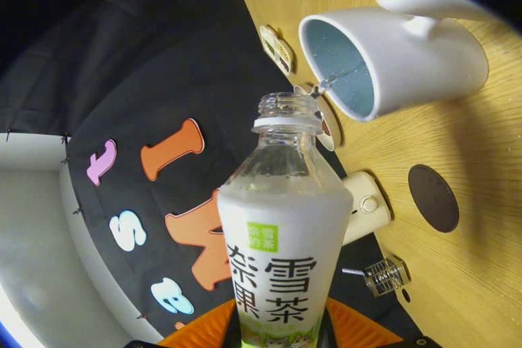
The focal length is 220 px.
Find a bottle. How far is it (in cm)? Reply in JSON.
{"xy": [284, 197], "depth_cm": 7.5}
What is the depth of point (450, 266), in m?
0.25
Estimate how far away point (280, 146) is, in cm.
8.7
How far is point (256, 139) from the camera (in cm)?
66.9
